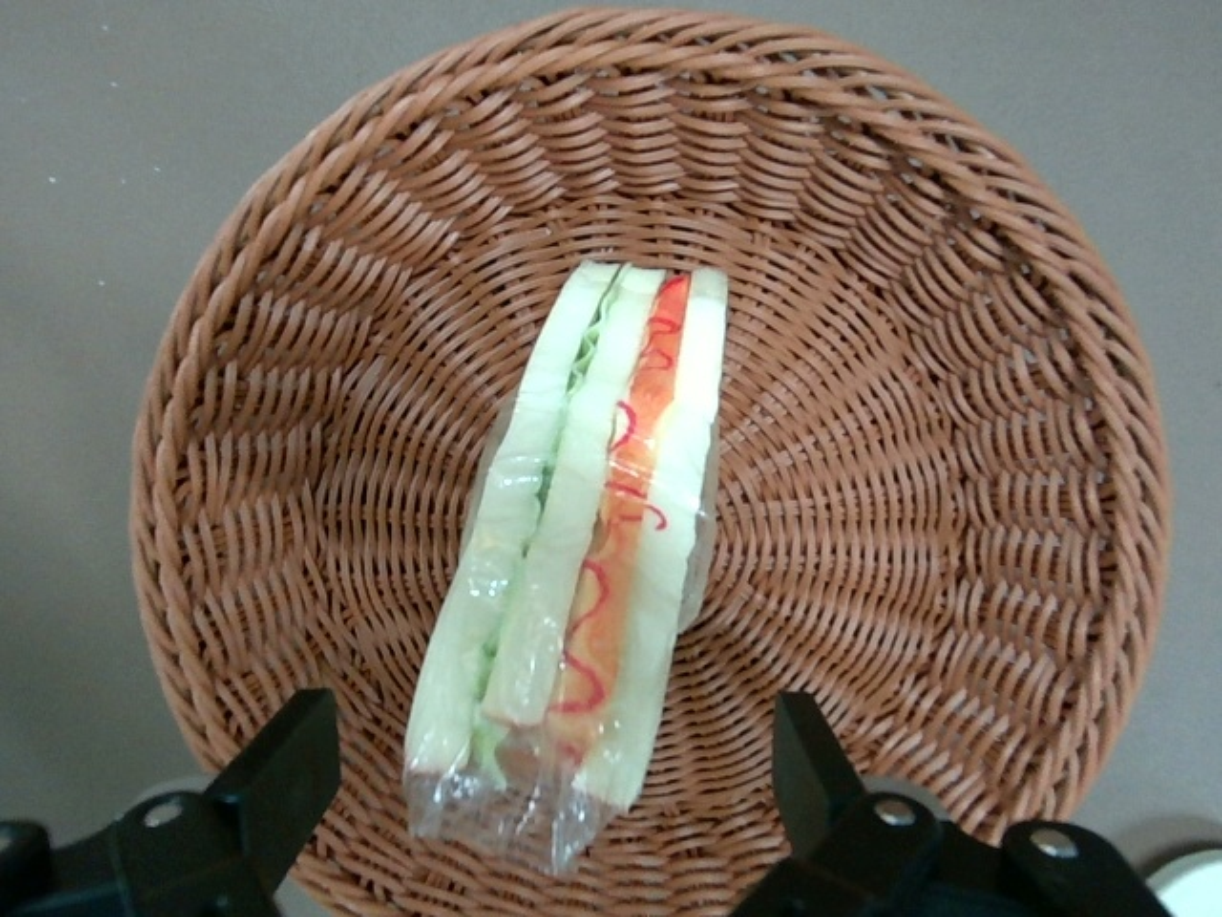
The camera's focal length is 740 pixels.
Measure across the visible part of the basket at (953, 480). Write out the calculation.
True size ≈ 28.6 cm
Edge pixels: (132, 463), (1165, 463)
Size in pixels = 1165 − 132 = 1033 px
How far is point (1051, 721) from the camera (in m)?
0.216
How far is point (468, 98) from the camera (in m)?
0.196
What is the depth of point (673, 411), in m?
0.180
